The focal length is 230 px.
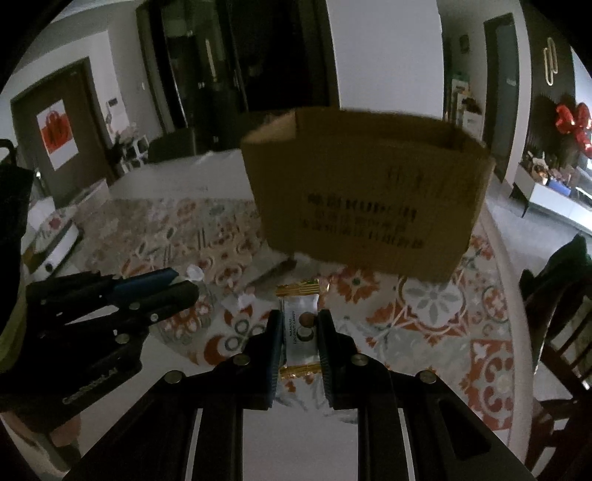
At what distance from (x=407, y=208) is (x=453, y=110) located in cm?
376.4

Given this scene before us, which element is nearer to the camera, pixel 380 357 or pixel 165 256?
pixel 380 357

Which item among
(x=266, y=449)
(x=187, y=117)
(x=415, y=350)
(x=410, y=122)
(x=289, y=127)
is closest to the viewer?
(x=266, y=449)

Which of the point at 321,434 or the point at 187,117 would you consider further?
the point at 187,117

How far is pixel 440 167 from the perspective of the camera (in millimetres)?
140

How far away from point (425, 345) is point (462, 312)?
0.063 metres

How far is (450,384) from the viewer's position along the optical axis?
14.9cm

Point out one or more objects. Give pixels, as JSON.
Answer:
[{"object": "white box", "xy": [55, 241]}]

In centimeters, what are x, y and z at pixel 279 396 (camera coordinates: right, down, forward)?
(-1.8, 12.4, 17.3)

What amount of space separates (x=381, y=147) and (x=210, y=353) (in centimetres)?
24.7

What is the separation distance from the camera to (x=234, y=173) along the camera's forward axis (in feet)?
1.738

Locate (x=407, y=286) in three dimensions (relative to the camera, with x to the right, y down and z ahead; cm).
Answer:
(12.1, 3.6, 23.4)

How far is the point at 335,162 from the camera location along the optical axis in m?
0.177

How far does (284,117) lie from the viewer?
0.264m

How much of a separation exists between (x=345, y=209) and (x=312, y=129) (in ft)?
0.545

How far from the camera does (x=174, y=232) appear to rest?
38.0cm

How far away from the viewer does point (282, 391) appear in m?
0.175

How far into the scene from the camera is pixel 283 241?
0.278m
